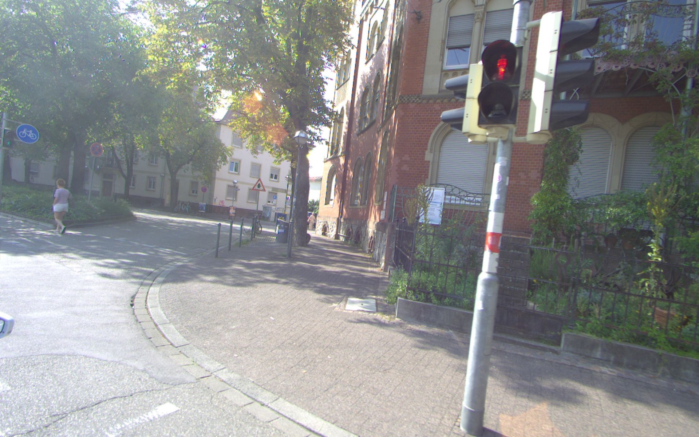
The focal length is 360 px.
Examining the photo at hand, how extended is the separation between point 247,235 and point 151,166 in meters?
33.3

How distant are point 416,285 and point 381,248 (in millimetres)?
6279

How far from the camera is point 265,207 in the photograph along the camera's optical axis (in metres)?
41.9

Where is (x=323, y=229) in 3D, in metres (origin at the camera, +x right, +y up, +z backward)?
(-1.94, -0.12, -24.79)

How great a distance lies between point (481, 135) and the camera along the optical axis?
9.36 feet

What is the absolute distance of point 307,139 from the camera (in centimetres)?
1089

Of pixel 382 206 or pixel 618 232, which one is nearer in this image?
pixel 618 232

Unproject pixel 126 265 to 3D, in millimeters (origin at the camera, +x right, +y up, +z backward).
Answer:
(-4803, -767, -7679)

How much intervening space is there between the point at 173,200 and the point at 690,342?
1650 inches

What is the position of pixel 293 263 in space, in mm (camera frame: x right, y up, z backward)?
(-1597, -935, -9960)

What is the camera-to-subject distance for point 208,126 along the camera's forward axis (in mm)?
34840

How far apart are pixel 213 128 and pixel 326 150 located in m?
18.7

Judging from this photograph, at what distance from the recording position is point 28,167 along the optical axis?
137 feet

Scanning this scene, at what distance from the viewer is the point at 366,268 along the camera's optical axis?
33.2 feet

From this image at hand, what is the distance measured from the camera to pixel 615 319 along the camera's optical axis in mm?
5105

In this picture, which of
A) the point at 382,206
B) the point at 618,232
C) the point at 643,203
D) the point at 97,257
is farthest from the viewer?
the point at 382,206

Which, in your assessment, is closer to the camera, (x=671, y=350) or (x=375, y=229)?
(x=671, y=350)

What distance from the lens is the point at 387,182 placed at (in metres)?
12.2

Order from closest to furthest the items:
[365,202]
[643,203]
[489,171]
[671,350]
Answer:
1. [671,350]
2. [643,203]
3. [489,171]
4. [365,202]

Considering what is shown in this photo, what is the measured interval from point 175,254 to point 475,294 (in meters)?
7.92

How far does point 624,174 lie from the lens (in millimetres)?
9318

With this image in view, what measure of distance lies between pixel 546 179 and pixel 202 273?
788 centimetres

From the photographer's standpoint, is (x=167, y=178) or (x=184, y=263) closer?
(x=184, y=263)
